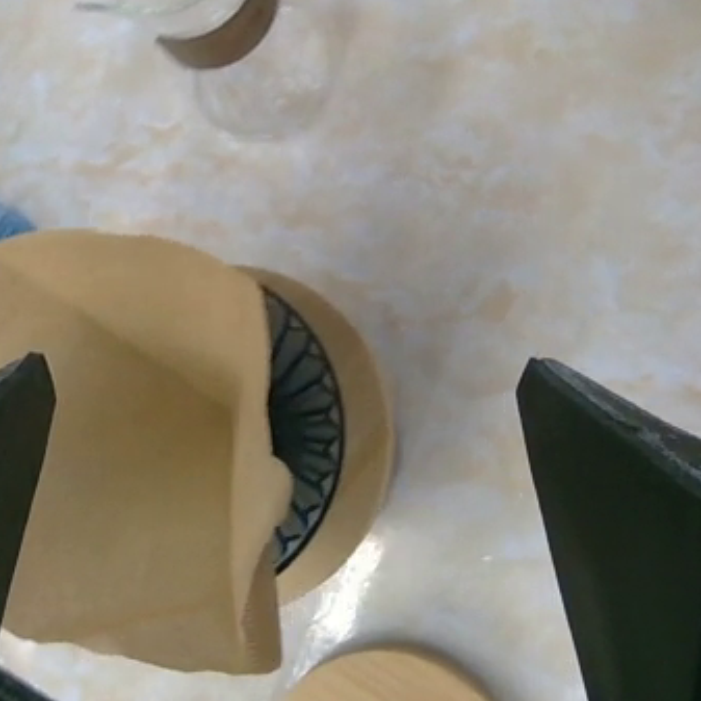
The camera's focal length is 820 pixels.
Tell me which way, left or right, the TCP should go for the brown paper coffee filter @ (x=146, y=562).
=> left
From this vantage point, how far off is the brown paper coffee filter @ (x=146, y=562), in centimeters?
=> 18.7 cm
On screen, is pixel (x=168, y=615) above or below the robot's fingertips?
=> below
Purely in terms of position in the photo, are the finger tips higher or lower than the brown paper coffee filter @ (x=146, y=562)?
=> higher
